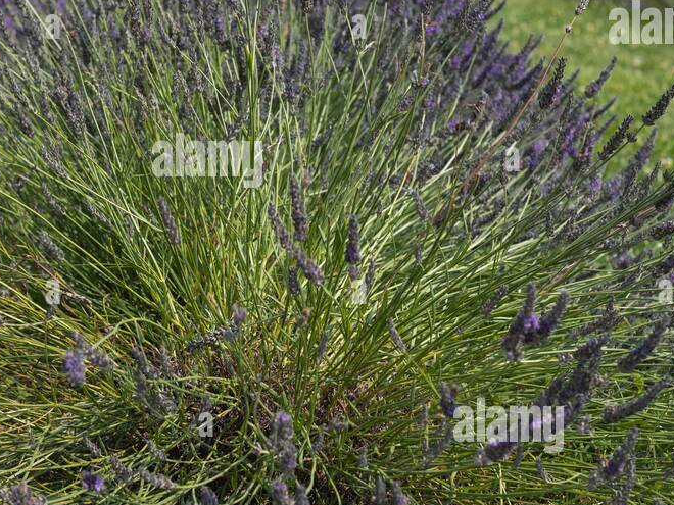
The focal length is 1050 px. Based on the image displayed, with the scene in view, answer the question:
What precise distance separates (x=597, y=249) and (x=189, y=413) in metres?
0.99

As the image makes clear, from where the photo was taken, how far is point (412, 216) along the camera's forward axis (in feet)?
9.41

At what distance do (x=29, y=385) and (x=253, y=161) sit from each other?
34.8 inches

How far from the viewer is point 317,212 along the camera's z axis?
8.21ft

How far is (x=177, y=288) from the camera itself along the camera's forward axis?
2707 mm

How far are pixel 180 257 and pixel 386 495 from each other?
0.72m

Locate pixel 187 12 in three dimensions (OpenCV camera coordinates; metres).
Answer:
(-0.41, -0.66, 2.84)

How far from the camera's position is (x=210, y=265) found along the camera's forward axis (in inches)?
98.1

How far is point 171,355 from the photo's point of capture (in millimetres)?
2508

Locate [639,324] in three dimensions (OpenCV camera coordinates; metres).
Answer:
(0.67, 0.16, 2.46)

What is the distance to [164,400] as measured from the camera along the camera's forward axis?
2126 mm

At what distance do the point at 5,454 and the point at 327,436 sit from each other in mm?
725

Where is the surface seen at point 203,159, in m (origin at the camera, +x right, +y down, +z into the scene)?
(-0.32, -0.22, 2.48)

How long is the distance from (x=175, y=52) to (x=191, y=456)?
3.59 feet

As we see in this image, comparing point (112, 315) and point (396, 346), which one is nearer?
point (396, 346)

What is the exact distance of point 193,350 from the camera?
7.71 ft

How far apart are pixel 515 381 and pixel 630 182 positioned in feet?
1.73

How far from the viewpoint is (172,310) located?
249 centimetres

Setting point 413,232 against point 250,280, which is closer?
point 250,280

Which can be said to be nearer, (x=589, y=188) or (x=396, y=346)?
(x=396, y=346)

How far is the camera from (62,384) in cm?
263
